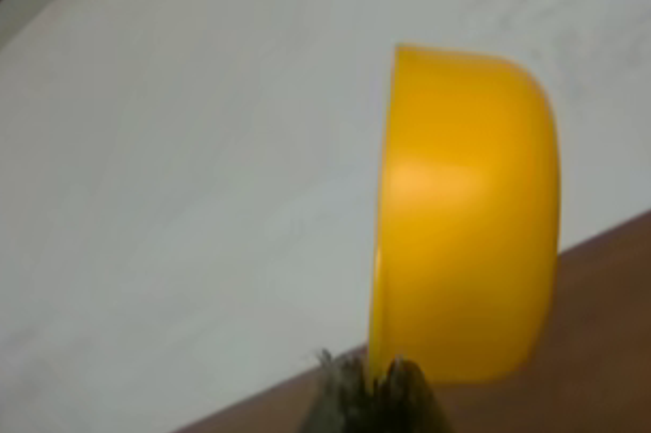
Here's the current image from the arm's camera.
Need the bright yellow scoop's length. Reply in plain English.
Looks like 5.4 centimetres.

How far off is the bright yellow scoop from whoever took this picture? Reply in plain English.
Approximately 10.6 centimetres.

